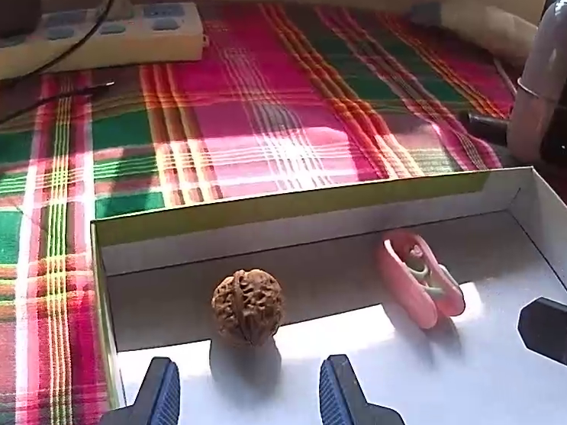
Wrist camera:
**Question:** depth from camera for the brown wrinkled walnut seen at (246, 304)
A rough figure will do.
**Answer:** The camera is 17 centimetres from the brown wrinkled walnut seen at (246, 304).

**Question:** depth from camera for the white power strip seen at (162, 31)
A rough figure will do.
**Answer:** The camera is 33 centimetres from the white power strip seen at (162, 31).

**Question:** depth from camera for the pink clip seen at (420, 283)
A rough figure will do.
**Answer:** The camera is 20 centimetres from the pink clip seen at (420, 283).

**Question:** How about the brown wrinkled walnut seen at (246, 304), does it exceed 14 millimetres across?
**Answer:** yes

